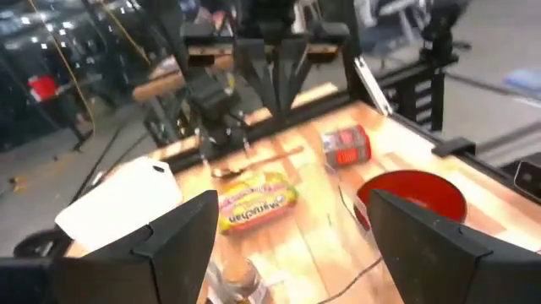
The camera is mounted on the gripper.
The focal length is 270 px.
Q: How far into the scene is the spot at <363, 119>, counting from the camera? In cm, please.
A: about 61.9 centimeters
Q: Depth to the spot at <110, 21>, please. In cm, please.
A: about 382.1 centimeters
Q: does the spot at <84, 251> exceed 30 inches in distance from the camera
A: no
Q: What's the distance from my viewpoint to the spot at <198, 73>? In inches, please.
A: about 23.2 inches
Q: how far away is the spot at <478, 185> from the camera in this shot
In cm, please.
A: about 37.6 centimeters
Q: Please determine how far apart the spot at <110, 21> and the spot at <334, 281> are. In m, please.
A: about 4.680 meters
